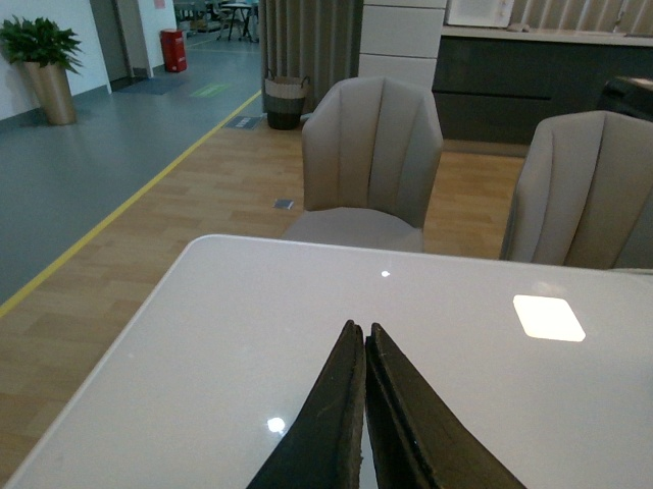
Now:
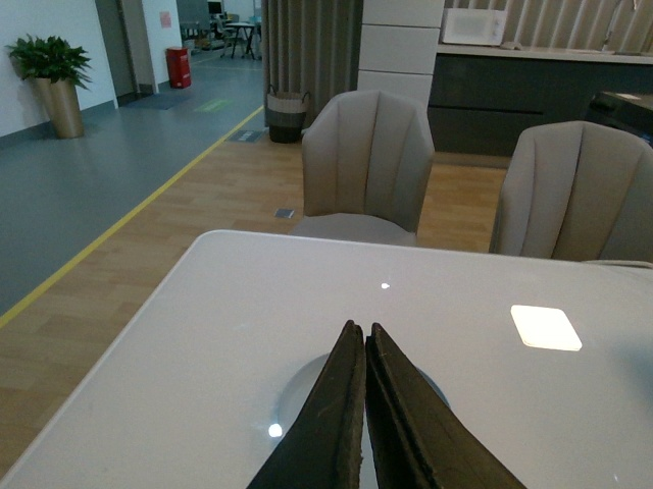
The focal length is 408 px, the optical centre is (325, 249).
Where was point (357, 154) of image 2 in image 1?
[360, 145]
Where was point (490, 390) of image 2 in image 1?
[519, 430]
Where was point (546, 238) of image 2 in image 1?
[562, 236]
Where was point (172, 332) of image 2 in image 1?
[158, 358]
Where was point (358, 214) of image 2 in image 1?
[361, 208]
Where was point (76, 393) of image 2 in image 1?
[44, 438]
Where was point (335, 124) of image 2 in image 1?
[336, 114]
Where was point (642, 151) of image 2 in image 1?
out of view
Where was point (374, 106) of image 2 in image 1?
[379, 94]
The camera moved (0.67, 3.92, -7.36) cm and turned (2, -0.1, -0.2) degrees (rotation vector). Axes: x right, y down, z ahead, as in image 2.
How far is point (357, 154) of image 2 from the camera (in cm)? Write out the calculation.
Match in image 1: (360, 145)
Lens distortion: small
Without the rotation = (360, 145) rotated by (-2, 0.1, 0.2) degrees = (361, 160)
Shift in y = 160 - 154 = 6 px, too small to triangulate
Depth: about 141.3 cm
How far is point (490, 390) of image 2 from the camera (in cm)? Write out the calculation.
Match in image 1: (519, 430)
Lens distortion: small
Without the rotation = (519, 430) rotated by (-2, 0.1, 0.2) degrees = (522, 448)
Shift in y = 448 - 390 = 58 px
Pixels from centre = 448 - 249 = 199 px
Depth = (focal length * move down - pixels from centre * move ahead) / shift = (408 * 3.92 - 199 * (-7.36)) / 58 = (1599.36 - (-1464.64)) / 58 = 3064 / 58 = 52.8 cm
